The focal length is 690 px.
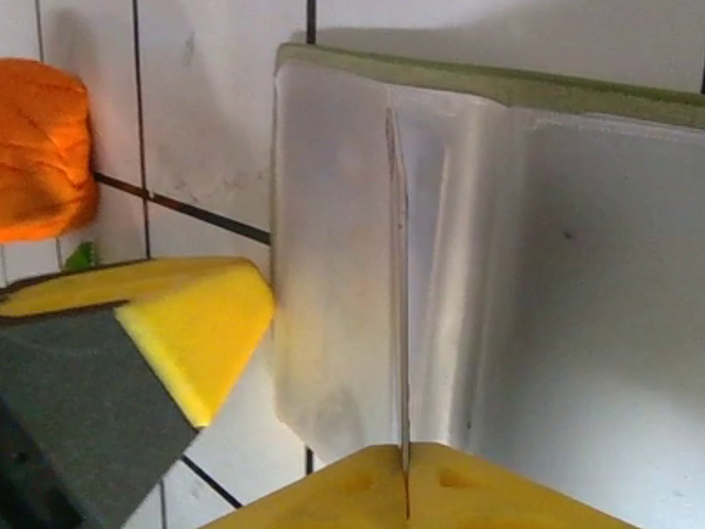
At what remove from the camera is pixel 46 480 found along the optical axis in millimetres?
165

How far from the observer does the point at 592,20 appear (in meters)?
0.113

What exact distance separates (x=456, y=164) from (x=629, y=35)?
0.119 feet

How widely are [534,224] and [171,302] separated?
8.6cm

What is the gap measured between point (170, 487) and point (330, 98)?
19.8cm

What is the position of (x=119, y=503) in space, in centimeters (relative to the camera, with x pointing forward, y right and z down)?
(16.5, -5.4, 5.5)

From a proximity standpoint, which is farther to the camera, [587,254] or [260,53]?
[260,53]

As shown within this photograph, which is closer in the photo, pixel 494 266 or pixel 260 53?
pixel 494 266

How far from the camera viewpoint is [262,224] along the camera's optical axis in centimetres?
20.2

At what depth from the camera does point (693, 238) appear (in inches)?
3.88

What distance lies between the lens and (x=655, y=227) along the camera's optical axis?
0.338 feet

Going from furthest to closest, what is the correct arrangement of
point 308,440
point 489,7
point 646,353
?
point 308,440 → point 489,7 → point 646,353

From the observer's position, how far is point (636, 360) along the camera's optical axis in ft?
0.356

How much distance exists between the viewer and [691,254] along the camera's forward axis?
0.099 metres

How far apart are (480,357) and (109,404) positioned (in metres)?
0.084

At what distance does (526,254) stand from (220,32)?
0.124 meters

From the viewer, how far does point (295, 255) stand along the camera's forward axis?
0.175 m

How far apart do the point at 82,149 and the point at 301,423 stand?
158mm

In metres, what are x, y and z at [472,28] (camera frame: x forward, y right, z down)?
(0.132, 0.023, -0.046)

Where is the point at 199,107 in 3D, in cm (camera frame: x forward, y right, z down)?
(21.6, -4.8, -4.9)

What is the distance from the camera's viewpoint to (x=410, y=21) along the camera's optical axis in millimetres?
144

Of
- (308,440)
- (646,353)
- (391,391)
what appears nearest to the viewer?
(646,353)
